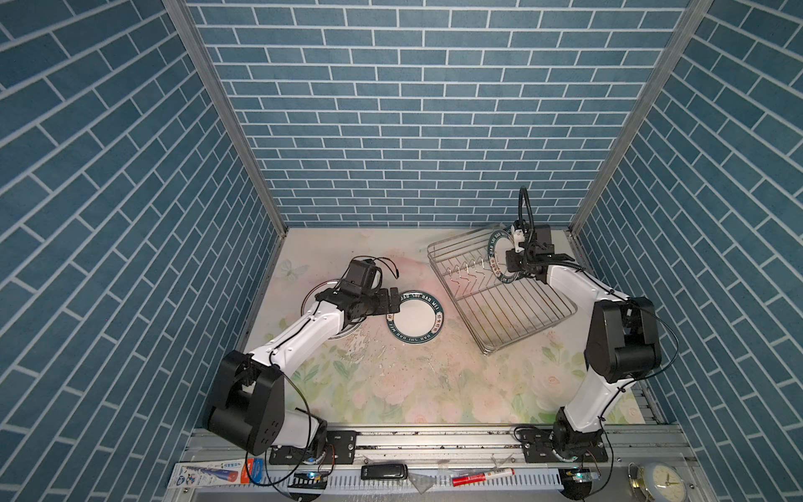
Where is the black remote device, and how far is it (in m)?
(372, 471), 0.681 m
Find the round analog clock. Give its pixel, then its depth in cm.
(663, 478), 68.1 cm
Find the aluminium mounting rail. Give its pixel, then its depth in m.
(631, 446), 0.768 m
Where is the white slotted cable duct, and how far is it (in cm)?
(540, 479), 71.9 cm
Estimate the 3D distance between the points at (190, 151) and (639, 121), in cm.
124.0
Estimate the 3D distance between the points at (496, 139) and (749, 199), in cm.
60.5
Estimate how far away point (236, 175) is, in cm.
97.4
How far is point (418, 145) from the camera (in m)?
0.99
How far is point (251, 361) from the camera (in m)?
0.45
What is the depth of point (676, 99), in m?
0.80
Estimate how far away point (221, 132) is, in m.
0.90
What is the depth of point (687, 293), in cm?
75.5
